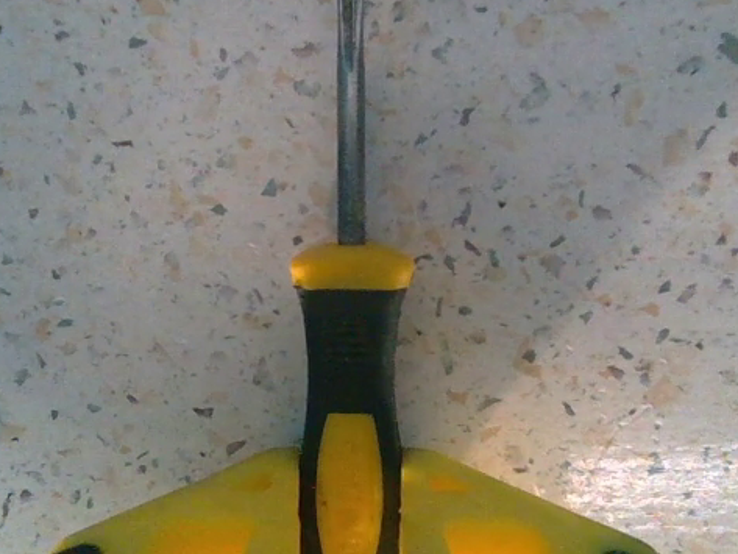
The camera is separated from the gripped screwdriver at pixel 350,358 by 8 centimetres.
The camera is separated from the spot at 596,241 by 9 centimetres.
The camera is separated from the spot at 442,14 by 9 centimetres.
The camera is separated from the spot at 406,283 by 8 centimetres.
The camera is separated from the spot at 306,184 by 9 centimetres.
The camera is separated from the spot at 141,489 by 10 centimetres.
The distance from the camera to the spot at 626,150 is 9 centimetres.
